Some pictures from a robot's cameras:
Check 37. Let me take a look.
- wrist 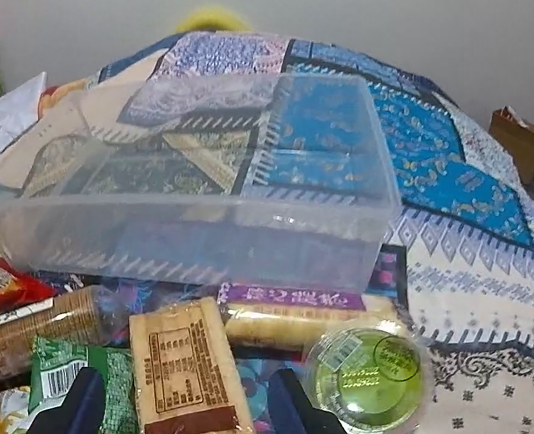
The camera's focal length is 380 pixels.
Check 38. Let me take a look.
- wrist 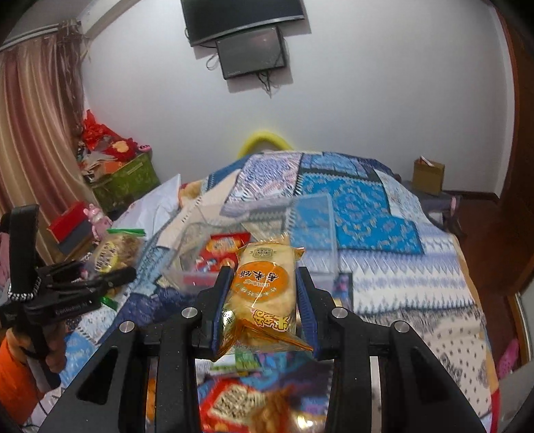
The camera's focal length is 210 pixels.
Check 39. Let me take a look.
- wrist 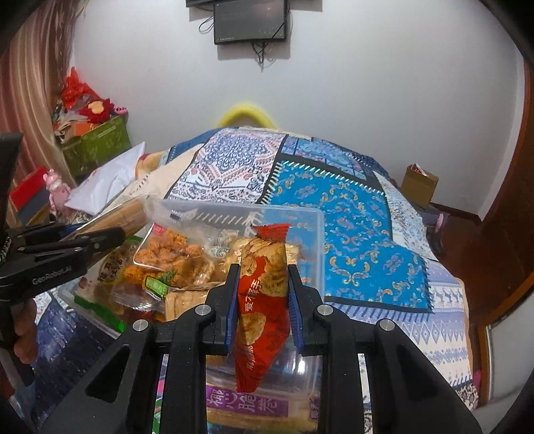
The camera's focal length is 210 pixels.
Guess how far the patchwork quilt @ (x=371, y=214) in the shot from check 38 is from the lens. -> 385 mm
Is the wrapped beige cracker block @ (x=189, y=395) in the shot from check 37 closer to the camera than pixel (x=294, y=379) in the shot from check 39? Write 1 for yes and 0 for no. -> 1
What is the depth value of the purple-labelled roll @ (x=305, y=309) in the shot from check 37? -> 182 mm
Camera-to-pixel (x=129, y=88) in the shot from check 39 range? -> 1063 mm
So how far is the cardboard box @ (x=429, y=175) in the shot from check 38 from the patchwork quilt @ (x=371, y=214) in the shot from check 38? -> 964 mm
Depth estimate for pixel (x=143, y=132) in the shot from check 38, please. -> 1467 mm
